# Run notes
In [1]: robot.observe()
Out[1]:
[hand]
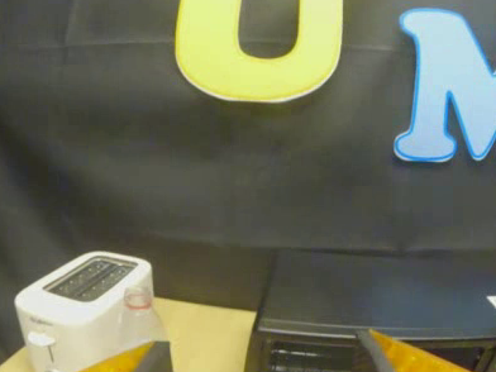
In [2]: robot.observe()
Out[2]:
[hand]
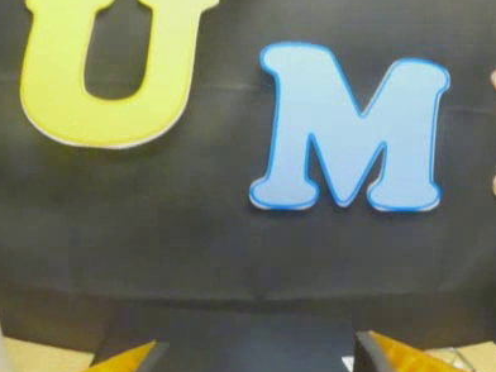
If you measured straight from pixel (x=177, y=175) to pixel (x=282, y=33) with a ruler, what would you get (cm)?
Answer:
34.0
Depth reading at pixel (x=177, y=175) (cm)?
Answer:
67.0
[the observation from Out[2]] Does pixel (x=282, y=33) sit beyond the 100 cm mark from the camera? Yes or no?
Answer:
no
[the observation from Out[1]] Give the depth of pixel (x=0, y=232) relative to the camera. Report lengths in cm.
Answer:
80.1
